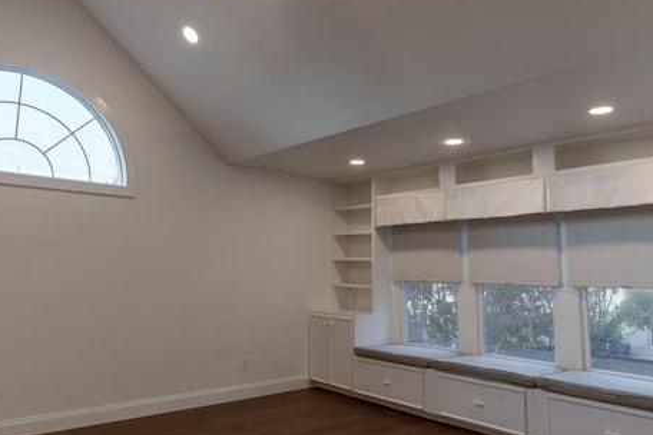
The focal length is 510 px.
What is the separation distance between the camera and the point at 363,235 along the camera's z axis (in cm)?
623

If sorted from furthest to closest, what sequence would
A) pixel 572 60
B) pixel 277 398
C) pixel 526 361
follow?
pixel 277 398, pixel 526 361, pixel 572 60

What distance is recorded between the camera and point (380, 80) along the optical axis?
3.44m

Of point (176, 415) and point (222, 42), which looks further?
point (176, 415)

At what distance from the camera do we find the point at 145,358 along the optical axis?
15.3 ft

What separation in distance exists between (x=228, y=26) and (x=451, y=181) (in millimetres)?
2605

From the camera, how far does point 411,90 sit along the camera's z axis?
3390mm

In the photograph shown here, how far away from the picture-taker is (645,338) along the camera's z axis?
13.0ft

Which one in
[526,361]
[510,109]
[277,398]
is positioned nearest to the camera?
[510,109]

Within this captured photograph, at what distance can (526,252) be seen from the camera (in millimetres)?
4604

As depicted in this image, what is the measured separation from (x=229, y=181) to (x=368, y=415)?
2685 mm

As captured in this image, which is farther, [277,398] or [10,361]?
[277,398]

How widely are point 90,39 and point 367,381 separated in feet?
13.6

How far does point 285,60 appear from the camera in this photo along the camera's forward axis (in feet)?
12.2

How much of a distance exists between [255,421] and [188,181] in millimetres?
2337

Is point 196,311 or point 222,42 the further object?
point 196,311

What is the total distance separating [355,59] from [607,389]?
9.13 feet

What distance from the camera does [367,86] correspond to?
11.6ft

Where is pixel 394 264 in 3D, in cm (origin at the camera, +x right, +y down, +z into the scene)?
(76, 52, 577)

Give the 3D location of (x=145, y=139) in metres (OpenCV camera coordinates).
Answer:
(-1.72, -0.74, 4.78)

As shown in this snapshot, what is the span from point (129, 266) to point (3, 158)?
1357mm

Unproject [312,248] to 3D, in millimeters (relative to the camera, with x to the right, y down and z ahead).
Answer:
(-164, 359, 6065)

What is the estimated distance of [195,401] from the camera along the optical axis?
4941mm
